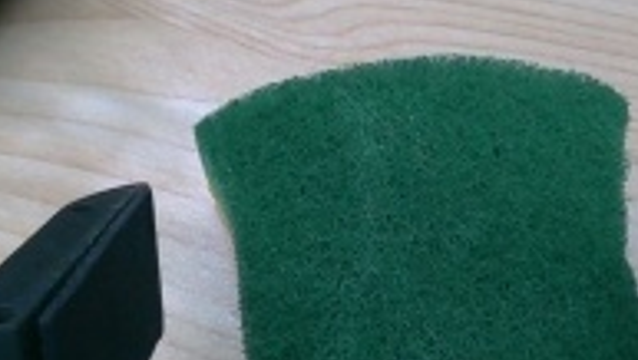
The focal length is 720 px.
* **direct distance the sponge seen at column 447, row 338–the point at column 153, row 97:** 10.3 cm
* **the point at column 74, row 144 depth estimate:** 16.1 cm
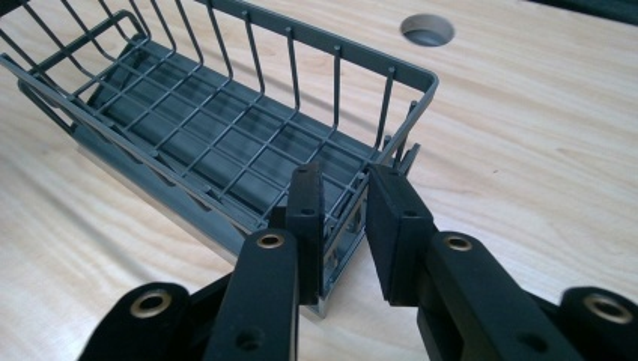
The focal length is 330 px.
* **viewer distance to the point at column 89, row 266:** 20.3 cm
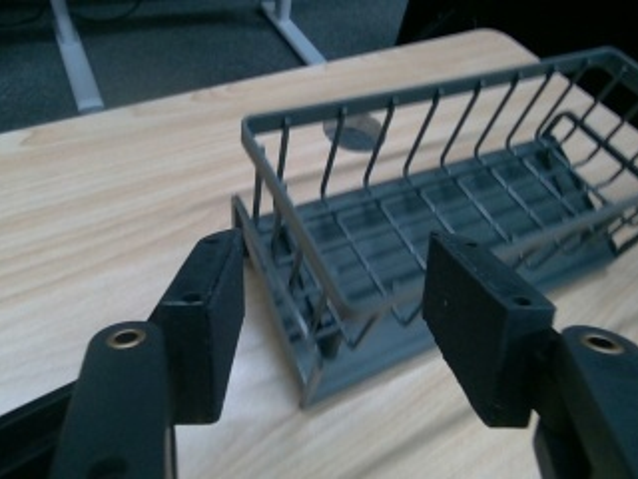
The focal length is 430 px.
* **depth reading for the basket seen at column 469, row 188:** 29.5 cm
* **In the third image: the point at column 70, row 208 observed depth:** 24.9 cm
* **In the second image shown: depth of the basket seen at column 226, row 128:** 23.3 cm
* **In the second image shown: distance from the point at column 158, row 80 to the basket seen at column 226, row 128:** 7.5 cm
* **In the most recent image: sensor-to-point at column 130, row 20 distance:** 145.7 cm
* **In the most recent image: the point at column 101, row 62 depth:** 129.6 cm
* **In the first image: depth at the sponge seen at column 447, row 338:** 8.6 cm
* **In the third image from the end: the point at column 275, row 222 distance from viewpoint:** 9.9 cm
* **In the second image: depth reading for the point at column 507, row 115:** 25.0 cm
